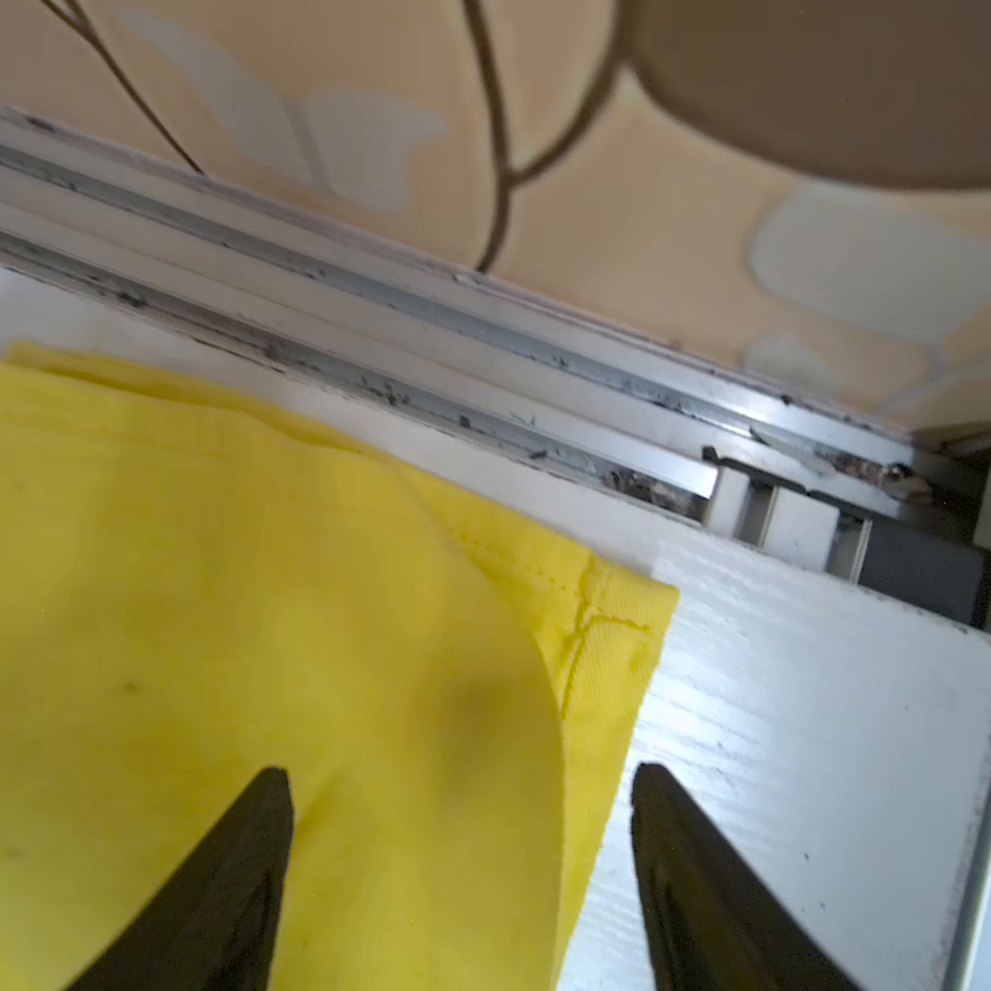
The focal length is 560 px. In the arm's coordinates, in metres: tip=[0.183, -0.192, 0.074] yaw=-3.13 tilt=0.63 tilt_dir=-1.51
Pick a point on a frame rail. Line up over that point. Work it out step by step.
Frame rail: at (421, 282)
Where the gripper would land: (463, 710)
Gap right in the image ~ -0.016 m
Gap up in the image ~ 0.145 m
Image right, in the arm's axes = (cos(yaw), sin(yaw)) = (cos(-3.13), sin(-3.13)) = (-1.000, -0.012)
Image up, in the arm's axes = (-sin(yaw), cos(yaw)) = (0.012, -1.000)
Move = gap right * image right + gap up * image up = -0.016 * (-1.000, -0.012) + 0.145 * (0.012, -1.000) = (0.018, -0.145) m
Target = tip + move = (0.183, -0.192) + (0.018, -0.145) = (0.201, -0.337) m
Length of the move = sqrt(0.018**2 + (-0.145)**2) = 0.146 m
Already lined up (within 0.02 m)? 0.146 >= 0.02, so no
